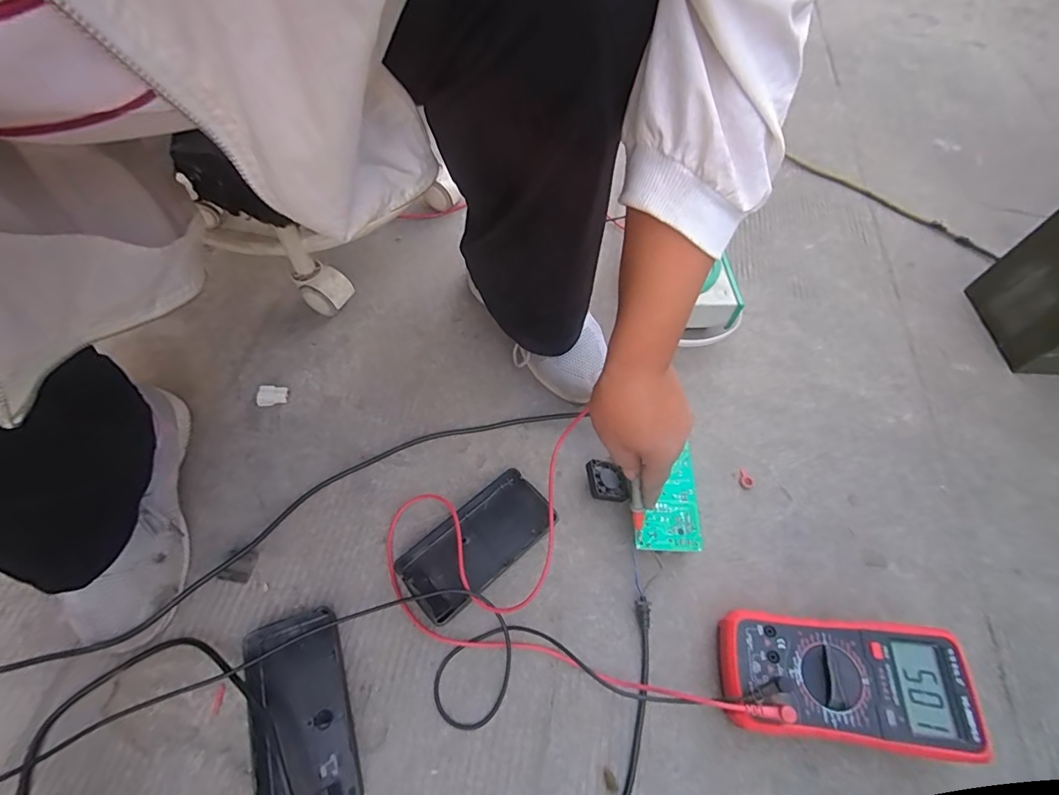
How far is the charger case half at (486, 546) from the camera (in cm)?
45.6
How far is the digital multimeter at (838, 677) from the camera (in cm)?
40.1
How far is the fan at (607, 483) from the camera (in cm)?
48.7
